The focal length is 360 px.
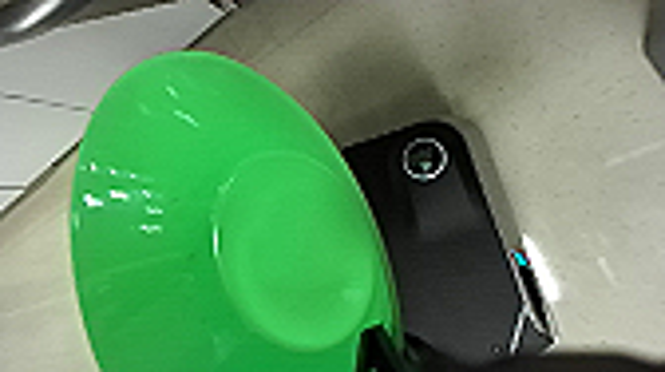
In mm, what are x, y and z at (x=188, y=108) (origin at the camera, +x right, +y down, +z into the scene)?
(-73, -39, 182)

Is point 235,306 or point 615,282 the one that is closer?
point 235,306

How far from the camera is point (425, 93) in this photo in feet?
2.448

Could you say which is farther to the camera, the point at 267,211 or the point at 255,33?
the point at 255,33

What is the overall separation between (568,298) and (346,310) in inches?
26.05

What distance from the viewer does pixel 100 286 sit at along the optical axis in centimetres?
18.7

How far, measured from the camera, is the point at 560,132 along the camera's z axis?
655mm

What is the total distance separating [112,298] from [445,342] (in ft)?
1.230

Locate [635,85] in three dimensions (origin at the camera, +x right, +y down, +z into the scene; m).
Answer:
(0.520, -0.173, 0.611)

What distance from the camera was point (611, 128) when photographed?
625 millimetres

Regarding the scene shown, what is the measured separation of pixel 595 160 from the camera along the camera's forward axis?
635 millimetres

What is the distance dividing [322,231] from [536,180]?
626mm

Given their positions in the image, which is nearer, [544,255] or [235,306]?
[235,306]

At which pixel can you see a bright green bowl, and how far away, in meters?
(223,223), 0.202 meters

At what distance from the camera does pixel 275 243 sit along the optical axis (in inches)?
7.52

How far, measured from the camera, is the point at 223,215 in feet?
0.664

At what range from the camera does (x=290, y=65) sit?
870 millimetres

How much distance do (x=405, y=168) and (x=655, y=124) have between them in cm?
47.4
